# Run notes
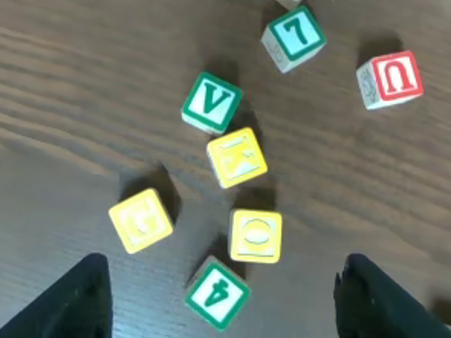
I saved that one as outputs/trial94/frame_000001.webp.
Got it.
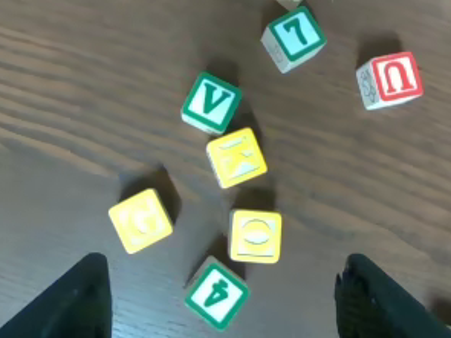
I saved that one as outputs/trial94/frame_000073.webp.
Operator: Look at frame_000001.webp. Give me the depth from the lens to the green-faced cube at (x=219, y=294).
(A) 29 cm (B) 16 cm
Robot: A
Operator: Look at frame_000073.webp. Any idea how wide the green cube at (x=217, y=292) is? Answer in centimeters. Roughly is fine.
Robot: 3 cm
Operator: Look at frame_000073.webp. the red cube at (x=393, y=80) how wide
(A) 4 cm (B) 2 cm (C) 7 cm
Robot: A
